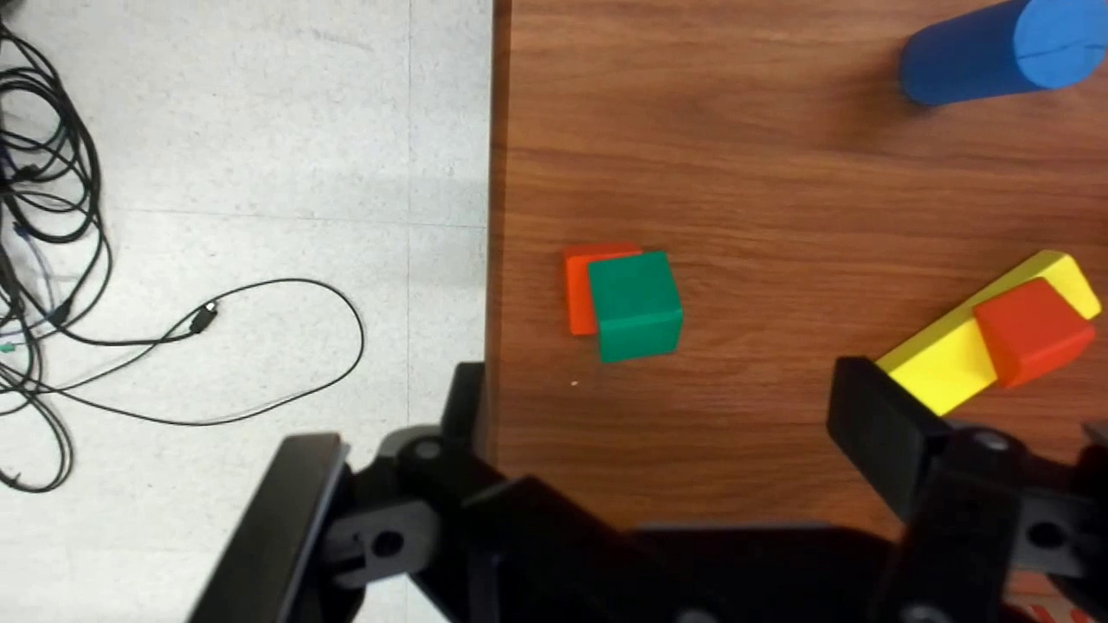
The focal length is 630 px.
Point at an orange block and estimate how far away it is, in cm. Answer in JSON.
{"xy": [1036, 331], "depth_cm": 24.2}
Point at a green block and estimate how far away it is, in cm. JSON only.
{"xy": [636, 301], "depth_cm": 22.6}
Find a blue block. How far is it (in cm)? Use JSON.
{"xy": [1021, 46], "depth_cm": 18.9}
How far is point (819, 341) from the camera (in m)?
0.28
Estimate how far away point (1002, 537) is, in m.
0.09
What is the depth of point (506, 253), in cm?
26.4
